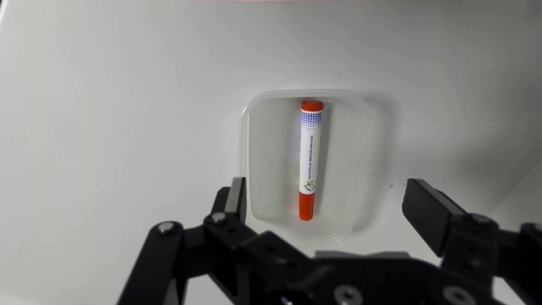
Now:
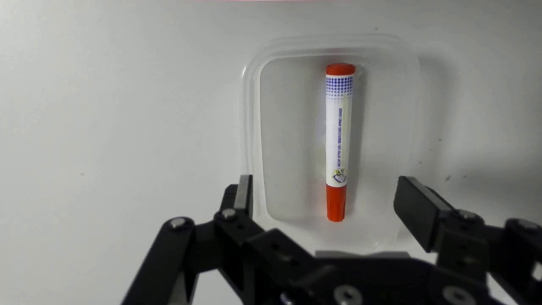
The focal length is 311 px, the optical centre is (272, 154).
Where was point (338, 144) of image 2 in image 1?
[309, 161]
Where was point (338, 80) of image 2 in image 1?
[311, 115]
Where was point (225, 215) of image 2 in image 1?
on the gripper
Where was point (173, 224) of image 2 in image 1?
on the gripper
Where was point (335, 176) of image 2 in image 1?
[306, 186]
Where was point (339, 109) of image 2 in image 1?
[311, 136]
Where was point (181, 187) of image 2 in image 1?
[183, 195]
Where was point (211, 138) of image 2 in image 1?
[209, 156]
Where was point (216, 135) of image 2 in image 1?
[213, 154]
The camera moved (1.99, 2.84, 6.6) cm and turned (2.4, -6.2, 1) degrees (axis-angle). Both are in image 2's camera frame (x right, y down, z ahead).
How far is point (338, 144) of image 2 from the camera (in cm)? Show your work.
In image 1: (309, 161)
Lens distortion: small
Without the rotation = (309, 161) rotated by (-2.4, 6.2, -1) degrees = (344, 173)
Shift in y = 173 - 144 = 29 px
Pixels from centre = 173 - 154 = 19 px
Depth = (focal length * move down - pixels from centre * move ahead) / shift = (311 * 2.84 - 19 * 6.6) / 29 = (883.24 - 125.4) / 29 = 757.84 / 29 = 26.1 cm
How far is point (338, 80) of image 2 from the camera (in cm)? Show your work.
In image 1: (311, 115)
Lens distortion: small
Without the rotation = (311, 115) rotated by (-2.4, 6.2, -1) degrees = (345, 127)
Shift in y = 127 - 80 = 47 px
Pixels from centre = 127 - 154 = -27 px
Depth = (focal length * move down - pixels from centre * move ahead) / shift = (311 * 2.84 - (-27) * 6.6) / 47 = (883.24 - (-178.2)) / 47 = 1061.44 / 47 = 22.6 cm
